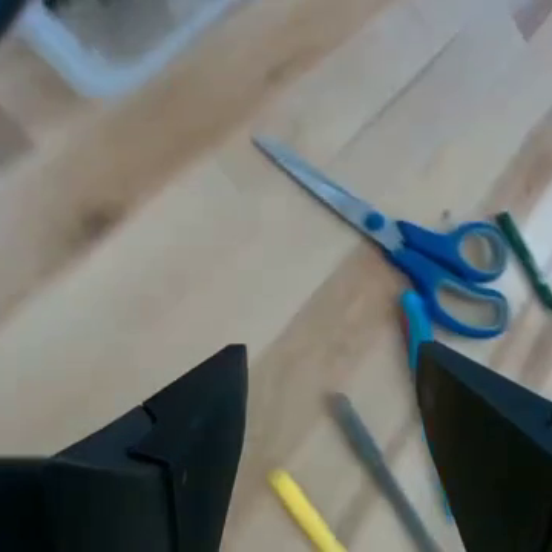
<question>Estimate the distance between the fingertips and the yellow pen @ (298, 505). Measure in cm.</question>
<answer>15.1 centimetres</answer>
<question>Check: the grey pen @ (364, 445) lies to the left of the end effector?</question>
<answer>No</answer>
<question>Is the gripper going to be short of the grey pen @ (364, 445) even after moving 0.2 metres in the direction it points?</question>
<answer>No</answer>
